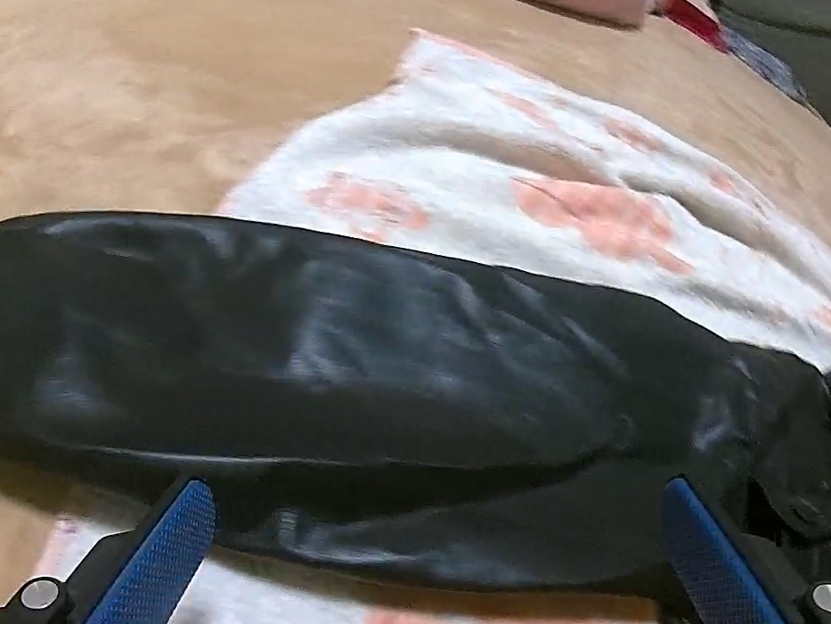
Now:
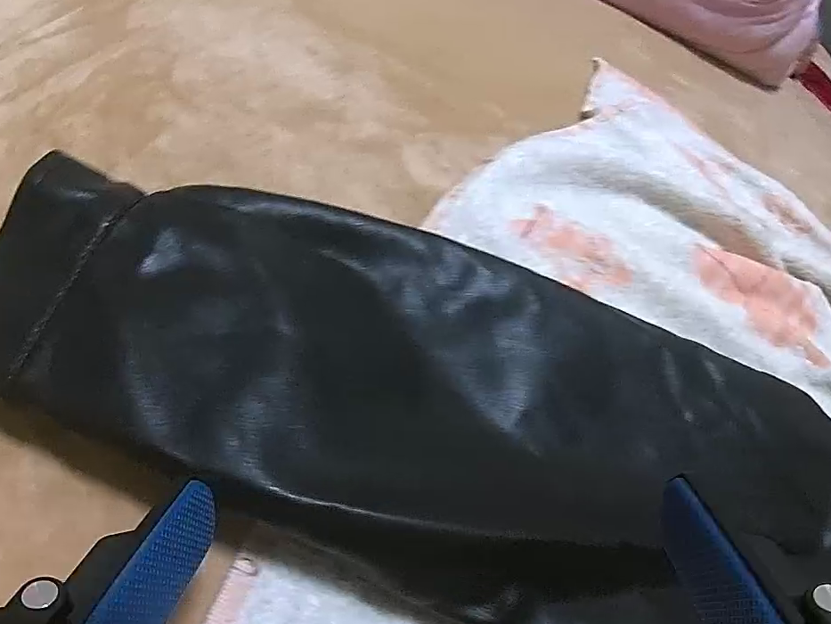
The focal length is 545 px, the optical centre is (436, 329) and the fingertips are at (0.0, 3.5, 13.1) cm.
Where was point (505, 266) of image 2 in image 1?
[287, 231]
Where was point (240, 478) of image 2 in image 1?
[46, 446]
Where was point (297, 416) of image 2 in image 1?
[86, 387]
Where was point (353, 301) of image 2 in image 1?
[139, 286]
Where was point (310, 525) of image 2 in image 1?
[111, 480]
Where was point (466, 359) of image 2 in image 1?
[246, 318]
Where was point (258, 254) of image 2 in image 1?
[54, 262]
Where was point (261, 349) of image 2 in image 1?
[57, 338]
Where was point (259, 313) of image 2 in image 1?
[54, 309]
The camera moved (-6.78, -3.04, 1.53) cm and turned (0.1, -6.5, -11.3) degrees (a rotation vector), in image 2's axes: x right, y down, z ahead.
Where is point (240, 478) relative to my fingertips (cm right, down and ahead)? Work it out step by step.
Same point in image 1: (46, 446)
Lens distortion: too large to triangulate
Estimated depth ~ 14.4 cm
Right of the camera ~ -5.6 cm
Down from the camera ~ 4.2 cm
From the fingertips = (right, down, depth) - fingertips = (-5.6, 4.2, 14.4) - (0.0, 3.5, 13.1) = (-5.6, 0.7, 1.3) cm
Between the fingers? no
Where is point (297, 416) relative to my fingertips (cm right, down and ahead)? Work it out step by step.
Same point in image 1: (86, 387)
Lens distortion: too large to triangulate
Estimated depth ~ 16.4 cm
Right of the camera = (x - centre x) * depth / focal length = (297 - 436) * 16.4 / 545 = -4.2 cm
Down from the camera = (y - centre y) * depth / focal length = (416 - 329) * 16.4 / 545 = 2.6 cm
From the fingertips = (right, down, depth) - fingertips = (-4.2, 2.6, 16.4) - (0.0, 3.5, 13.1) = (-4.2, -0.9, 3.3) cm
Between the fingers? no
